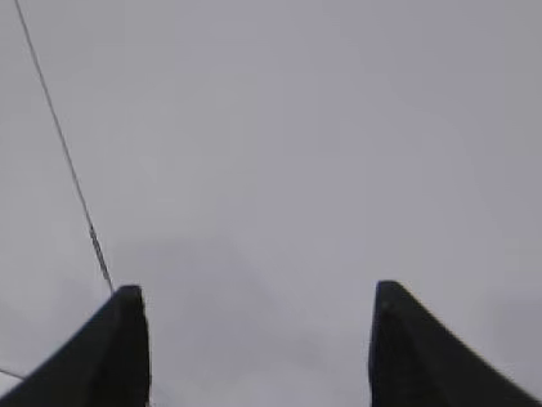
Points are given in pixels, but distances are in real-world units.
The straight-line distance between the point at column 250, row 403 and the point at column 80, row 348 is 44.7 cm.
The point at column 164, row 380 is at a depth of 55.9 cm.
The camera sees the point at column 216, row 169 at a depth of 39.4 cm.
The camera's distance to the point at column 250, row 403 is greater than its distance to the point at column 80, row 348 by 42.3 cm.
